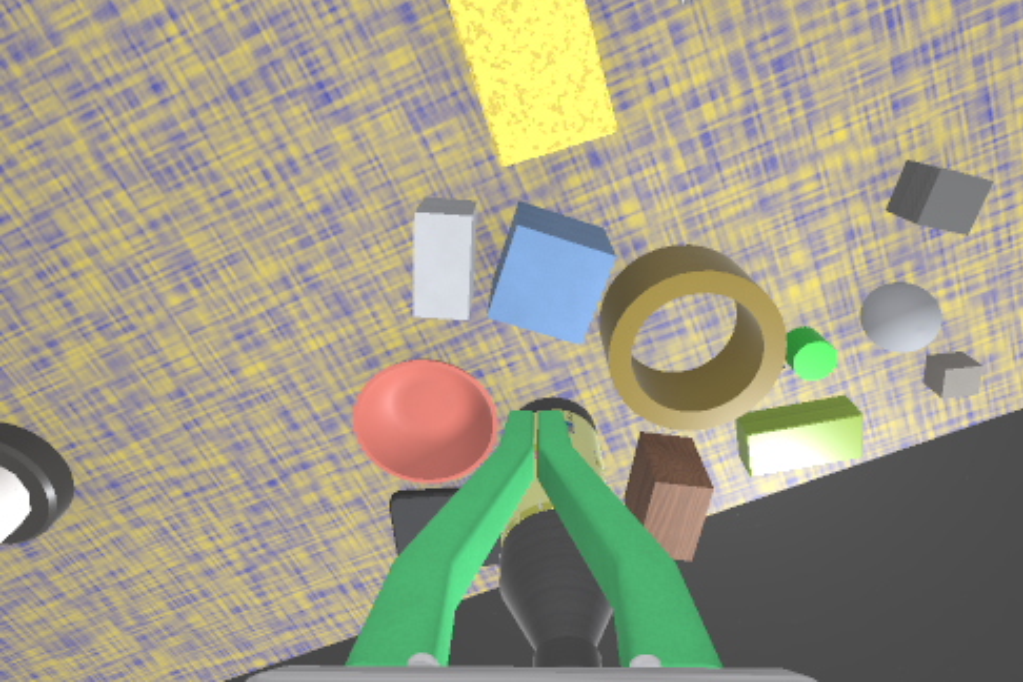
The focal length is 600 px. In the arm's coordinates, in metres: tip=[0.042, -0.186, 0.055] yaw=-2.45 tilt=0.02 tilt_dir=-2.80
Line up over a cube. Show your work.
Cube: at (550, 274)
Spot straight below the gripper: (531, 264)
Offset right in the image ≈ 0.010 m
Offset up in the image ≈ -0.005 m
Image right, in the arm's axes = (cos(yaw), sin(yaw)) = (cos(-2.45), sin(-2.45)) = (-0.770, -0.638)
Image up, in the arm's axes = (-sin(yaw), cos(yaw)) = (0.638, -0.770)
Move = offset right · image right + offset up · image up = 0.010 · (-0.770, -0.638) + (-0.005) · (0.638, -0.770) = (-0.011, -0.003) m
Target = tip + move = (0.042, -0.186) + (-0.011, -0.003) = (0.031, -0.189) m
Length of the move = √((-0.011)² + (-0.003)²) = 0.011 m
Lined up before the move (within 0.02 m)? 0.011 < 0.02, so yes
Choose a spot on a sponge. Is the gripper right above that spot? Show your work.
Sponge: at (529, 47)
Spot straight below the gripper: (531, 264)
Offset right in the image ≈ -0.001 m
Offset up in the image ≈ 0.106 m
Image right, in the arm's axes = (cos(yaw), sin(yaw)) = (cos(-2.45), sin(-2.45)) = (-0.770, -0.638)
Image up, in the arm's axes = (-sin(yaw), cos(yaw)) = (0.638, -0.770)
Move = offset right · image right + offset up · image up = -0.001 · (-0.770, -0.638) + 0.106 · (0.638, -0.770) = (0.068, -0.081) m
Target = tip + move = (0.042, -0.186) + (0.068, -0.081) = (0.110, -0.267) m
Length of the move = √(0.068² + (-0.081)²) = 0.106 m
Lined up (within 0.02 m)? 0.106 ≥ 0.02, so no
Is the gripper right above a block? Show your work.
Block: at (445, 257)
Spot straight below the gripper: (531, 264)
Offset right in the image ≈ -0.048 m
Offset up in the image ≈ -0.003 m
Image right, in the arm's axes = (cos(yaw), sin(yaw)) = (cos(-2.45), sin(-2.45)) = (-0.770, -0.638)
Image up, in the arm's axes = (-sin(yaw), cos(yaw)) = (0.638, -0.770)
Move = offset right · image right + offset up · image up = -0.048 · (-0.770, -0.638) + (-0.003) · (0.638, -0.770) = (0.035, 0.033) m
Target = tip + move = (0.042, -0.186) + (0.035, 0.033) = (0.077, -0.153) m
Length of the move = √(0.035² + 0.033²) = 0.048 m
Lined up (within 0.02 m)? 0.048 ≥ 0.02, so no
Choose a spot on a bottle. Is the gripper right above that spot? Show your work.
Bottle: at (552, 563)
Spot straight below the gripper: (531, 264)
Offset right in the image ≈ 0.010 m
Offset up in the image ≈ -0.120 m
Image right, in the arm's axes = (cos(yaw), sin(yaw)) = (cos(-2.45), sin(-2.45)) = (-0.770, -0.638)
Image up, in the arm's axes = (-sin(yaw), cos(yaw)) = (0.638, -0.770)
Move = offset right · image right + offset up · image up = 0.010 · (-0.770, -0.638) + (-0.120) · (0.638, -0.770) = (-0.084, 0.086) m
Target = tip + move = (0.042, -0.186) + (-0.084, 0.086) = (-0.042, -0.100) m
Length of the move = √((-0.084)² + 0.086²) = 0.120 m
Lined up (within 0.02 m)? 0.120 ≥ 0.02, so no
